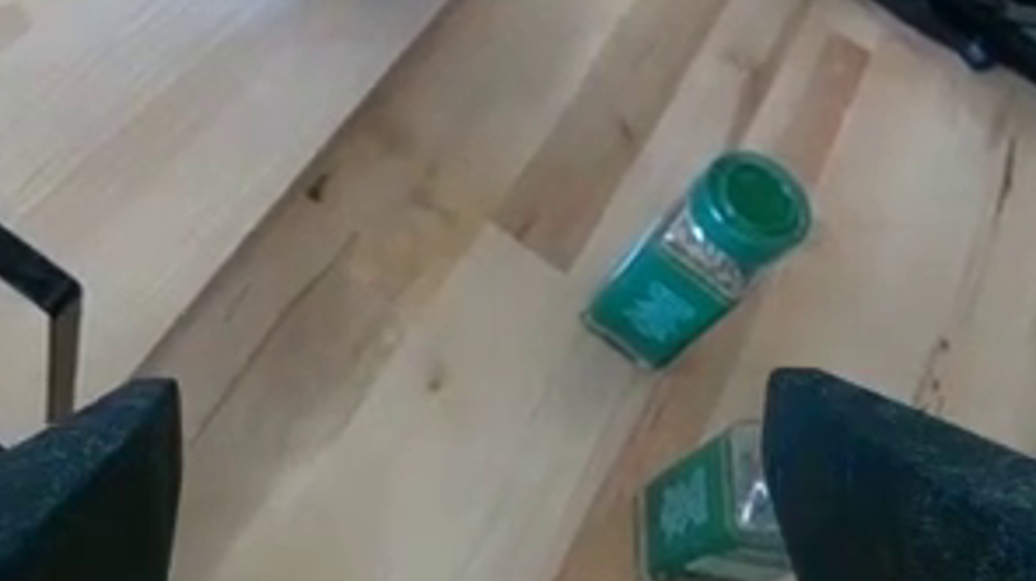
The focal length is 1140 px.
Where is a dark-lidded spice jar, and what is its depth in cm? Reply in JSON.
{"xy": [736, 225], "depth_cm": 42.6}
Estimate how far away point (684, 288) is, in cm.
45.8
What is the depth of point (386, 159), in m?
0.53
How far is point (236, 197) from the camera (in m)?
0.45
